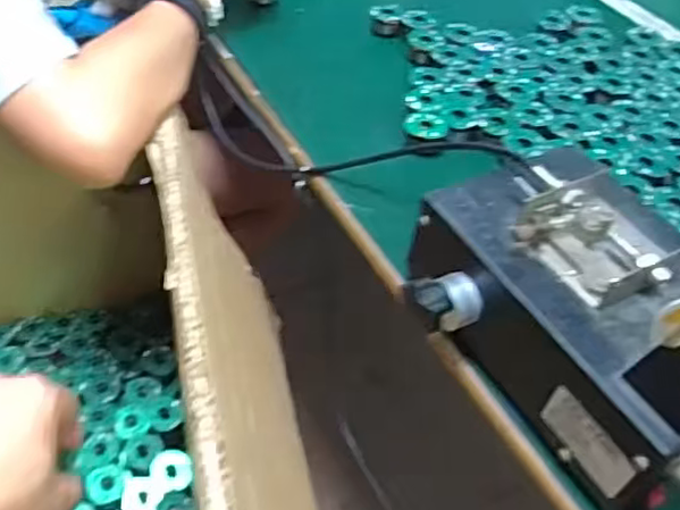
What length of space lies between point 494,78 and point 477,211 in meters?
0.240

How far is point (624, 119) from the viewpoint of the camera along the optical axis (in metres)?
0.603

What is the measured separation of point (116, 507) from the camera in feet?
1.904

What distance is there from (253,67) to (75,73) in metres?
0.206

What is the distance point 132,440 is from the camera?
61.9 centimetres

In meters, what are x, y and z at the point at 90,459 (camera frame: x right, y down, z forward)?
(-0.210, 0.169, 0.601)

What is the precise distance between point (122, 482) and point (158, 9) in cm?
38.1

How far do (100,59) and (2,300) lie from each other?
0.306 metres

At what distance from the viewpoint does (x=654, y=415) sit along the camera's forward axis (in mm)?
354

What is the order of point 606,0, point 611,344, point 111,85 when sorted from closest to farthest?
point 611,344 < point 111,85 < point 606,0

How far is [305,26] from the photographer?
710 millimetres

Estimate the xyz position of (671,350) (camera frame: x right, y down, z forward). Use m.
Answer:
(0.140, 0.040, 0.337)

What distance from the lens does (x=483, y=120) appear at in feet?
1.915

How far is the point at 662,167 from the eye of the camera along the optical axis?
0.569 metres

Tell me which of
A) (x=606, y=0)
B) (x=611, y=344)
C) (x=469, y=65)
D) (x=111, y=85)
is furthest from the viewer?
(x=606, y=0)

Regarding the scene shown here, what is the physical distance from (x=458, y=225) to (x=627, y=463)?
0.143 meters

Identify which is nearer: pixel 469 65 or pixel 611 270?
pixel 611 270

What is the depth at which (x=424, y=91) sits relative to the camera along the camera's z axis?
607 millimetres

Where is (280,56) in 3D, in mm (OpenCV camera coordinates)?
(-58, -188, 671)

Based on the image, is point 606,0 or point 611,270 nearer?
point 611,270

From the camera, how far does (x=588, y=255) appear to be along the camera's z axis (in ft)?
1.343

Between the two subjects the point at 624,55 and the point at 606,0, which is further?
the point at 606,0
